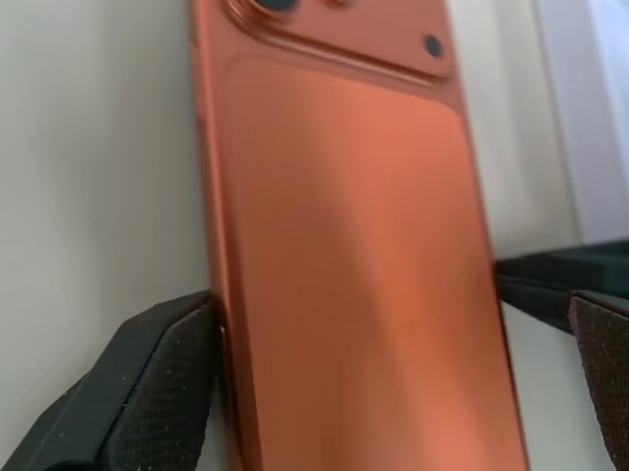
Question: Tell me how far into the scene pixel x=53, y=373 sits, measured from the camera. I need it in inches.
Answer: 3.5 inches from the camera.

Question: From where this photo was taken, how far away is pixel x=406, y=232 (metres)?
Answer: Roughly 0.113 metres from the viewpoint.

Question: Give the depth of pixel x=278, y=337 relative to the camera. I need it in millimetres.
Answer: 90 millimetres from the camera.

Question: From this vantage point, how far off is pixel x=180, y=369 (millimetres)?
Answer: Estimated at 77 millimetres.

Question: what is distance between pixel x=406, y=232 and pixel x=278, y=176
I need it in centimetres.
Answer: Close to 3.3 centimetres.

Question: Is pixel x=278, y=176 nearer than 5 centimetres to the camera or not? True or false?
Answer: false

